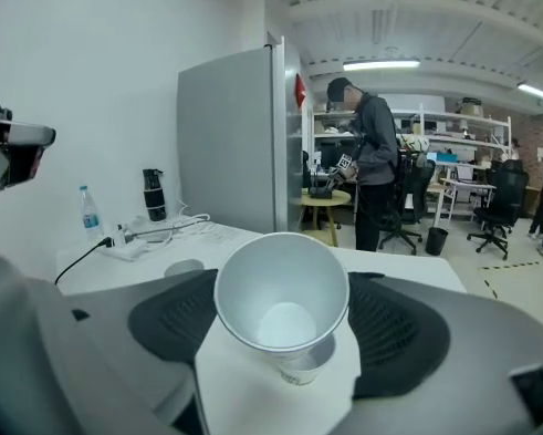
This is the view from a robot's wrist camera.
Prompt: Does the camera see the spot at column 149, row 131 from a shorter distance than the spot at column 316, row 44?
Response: yes

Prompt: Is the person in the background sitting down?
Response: No, the person in the dark cap is standing.

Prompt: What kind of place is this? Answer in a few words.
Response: An office or workshop space

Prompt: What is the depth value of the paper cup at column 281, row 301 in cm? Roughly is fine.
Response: 12

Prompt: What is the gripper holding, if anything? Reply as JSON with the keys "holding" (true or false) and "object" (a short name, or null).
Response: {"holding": true, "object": "white cup"}

